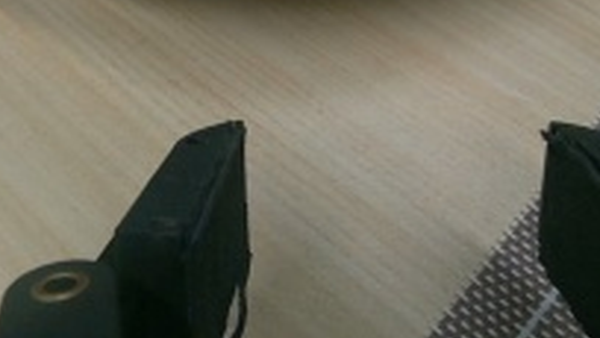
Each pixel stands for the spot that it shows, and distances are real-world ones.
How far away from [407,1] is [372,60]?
0.065ft

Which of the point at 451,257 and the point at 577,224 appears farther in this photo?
the point at 451,257

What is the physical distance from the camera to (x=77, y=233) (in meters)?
0.124

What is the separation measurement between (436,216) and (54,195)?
0.244ft

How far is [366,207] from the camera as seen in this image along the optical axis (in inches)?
4.86

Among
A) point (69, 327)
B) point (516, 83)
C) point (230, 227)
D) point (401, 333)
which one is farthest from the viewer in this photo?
point (516, 83)

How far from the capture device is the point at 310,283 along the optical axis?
0.117 meters

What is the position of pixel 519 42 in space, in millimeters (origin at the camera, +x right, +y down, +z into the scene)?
(50, -29, 141)

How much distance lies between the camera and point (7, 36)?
0.149 metres

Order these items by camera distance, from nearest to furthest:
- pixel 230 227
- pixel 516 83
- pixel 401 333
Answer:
1. pixel 230 227
2. pixel 401 333
3. pixel 516 83

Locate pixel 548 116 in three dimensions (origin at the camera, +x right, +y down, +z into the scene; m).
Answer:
(0.052, -0.011, 0.131)

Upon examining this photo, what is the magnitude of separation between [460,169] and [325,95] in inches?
1.28

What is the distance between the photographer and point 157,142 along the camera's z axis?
0.133m

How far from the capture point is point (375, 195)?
124 millimetres

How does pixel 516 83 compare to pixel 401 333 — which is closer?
pixel 401 333

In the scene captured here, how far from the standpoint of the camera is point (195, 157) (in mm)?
84

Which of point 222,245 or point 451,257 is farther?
point 451,257

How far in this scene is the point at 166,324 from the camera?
0.232 feet

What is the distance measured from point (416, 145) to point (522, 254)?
0.030 metres

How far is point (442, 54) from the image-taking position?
0.459 feet

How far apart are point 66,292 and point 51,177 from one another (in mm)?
68

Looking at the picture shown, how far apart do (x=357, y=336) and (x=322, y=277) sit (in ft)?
0.040

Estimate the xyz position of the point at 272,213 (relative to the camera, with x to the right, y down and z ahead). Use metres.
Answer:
(-0.005, 0.008, 0.124)
